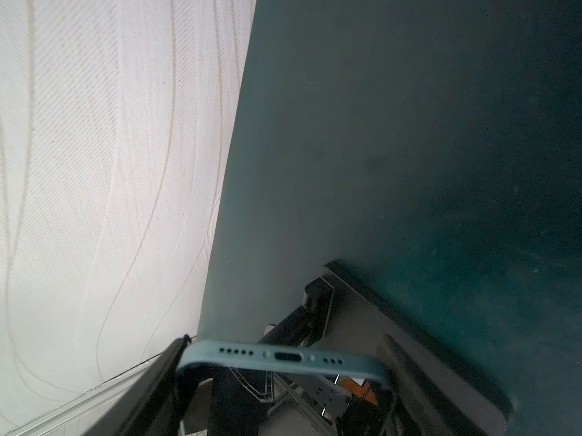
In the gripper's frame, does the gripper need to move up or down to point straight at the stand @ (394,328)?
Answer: Go down.
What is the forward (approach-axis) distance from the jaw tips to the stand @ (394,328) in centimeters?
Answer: That'd be 3.2 cm.
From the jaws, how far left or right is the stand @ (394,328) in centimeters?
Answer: 6.3 cm to the right or so.
